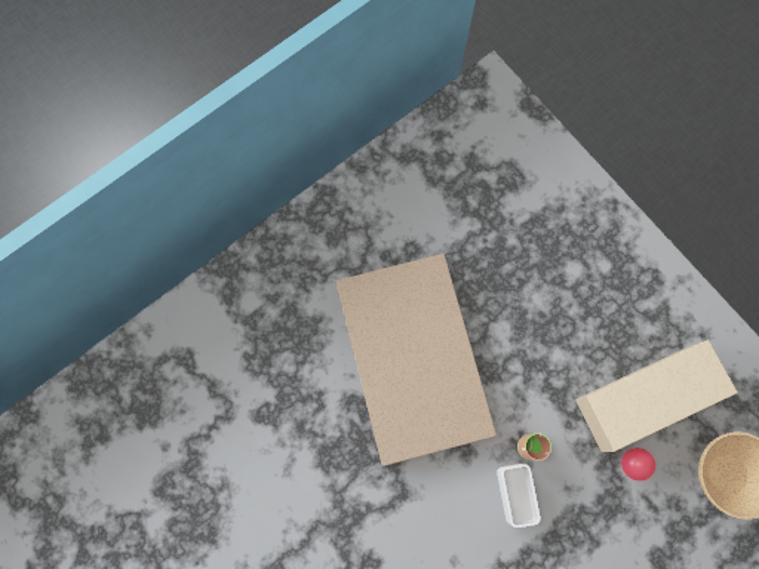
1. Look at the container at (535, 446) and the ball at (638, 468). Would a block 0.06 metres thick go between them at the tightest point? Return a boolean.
True
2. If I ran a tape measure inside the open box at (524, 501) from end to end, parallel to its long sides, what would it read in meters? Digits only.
0.06
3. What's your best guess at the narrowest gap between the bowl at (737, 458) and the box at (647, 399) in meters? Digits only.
0.04
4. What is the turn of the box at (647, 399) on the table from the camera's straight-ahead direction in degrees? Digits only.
66
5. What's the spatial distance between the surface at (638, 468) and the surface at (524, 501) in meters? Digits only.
0.14
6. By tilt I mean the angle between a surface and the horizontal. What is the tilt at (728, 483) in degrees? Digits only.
0
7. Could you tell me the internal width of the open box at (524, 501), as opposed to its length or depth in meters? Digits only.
0.03
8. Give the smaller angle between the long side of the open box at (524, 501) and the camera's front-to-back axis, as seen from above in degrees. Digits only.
9
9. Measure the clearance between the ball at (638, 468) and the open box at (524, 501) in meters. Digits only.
0.11
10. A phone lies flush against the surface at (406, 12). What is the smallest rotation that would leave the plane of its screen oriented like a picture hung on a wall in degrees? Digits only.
0
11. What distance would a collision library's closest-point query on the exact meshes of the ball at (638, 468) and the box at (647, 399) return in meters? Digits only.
0.01
